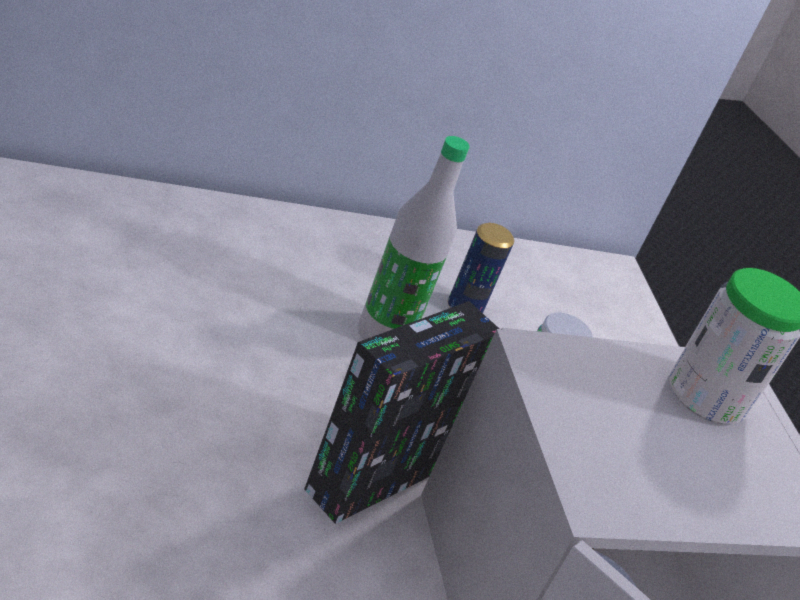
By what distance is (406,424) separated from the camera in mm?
1211

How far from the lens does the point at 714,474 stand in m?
1.097

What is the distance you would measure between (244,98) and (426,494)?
625mm

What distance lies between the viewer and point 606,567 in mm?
961

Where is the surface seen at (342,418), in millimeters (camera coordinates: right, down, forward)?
(-59, 122, 1195)

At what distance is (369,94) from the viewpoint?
1622 millimetres

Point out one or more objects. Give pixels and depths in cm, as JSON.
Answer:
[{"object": "can", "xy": [482, 266], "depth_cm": 155.3}, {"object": "box", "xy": [397, 409], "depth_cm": 117.3}]

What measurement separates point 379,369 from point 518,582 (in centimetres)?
24.1

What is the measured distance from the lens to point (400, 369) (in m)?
1.133

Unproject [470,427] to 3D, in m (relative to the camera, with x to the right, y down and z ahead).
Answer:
(0.074, 0.133, 1.209)

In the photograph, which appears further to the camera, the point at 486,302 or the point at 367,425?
the point at 486,302

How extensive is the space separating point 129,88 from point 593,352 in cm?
75.3

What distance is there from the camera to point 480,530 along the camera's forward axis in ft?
3.799

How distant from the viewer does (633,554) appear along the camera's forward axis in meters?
1.331

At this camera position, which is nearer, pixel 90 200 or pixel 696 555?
pixel 696 555

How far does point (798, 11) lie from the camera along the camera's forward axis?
4576mm

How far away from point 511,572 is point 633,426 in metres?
0.183

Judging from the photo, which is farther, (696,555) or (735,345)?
(696,555)
